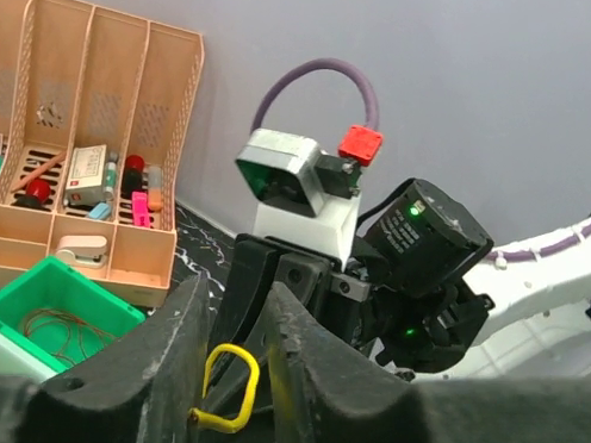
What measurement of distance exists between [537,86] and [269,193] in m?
0.519

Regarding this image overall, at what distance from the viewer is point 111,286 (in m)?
0.659

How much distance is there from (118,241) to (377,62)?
16.90 inches

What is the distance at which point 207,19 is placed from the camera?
774mm

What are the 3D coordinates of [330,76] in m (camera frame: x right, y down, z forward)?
(0.048, -0.207, 0.747)

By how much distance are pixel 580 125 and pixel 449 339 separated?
434mm

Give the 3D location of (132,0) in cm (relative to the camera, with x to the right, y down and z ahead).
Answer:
(-26.2, -35.6, 80.7)

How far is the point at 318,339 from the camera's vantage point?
103 millimetres

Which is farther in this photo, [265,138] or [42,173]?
[42,173]

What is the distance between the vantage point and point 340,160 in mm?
264

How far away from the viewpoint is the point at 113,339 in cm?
9.3

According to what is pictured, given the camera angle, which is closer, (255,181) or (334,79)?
(255,181)

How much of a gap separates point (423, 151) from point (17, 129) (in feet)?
2.036

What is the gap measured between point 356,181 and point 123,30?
61.9cm

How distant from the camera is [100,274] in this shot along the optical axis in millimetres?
671

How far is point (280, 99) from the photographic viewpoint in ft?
2.594

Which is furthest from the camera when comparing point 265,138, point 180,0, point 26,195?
point 180,0

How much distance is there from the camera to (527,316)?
0.434m

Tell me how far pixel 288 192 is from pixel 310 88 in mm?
529

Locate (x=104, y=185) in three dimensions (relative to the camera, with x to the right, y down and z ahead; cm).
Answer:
(-30.2, -5.7, 78.7)

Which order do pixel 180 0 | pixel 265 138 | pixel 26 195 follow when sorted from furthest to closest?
pixel 180 0 → pixel 26 195 → pixel 265 138

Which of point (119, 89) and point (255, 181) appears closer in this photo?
point (255, 181)

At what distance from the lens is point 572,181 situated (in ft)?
2.303
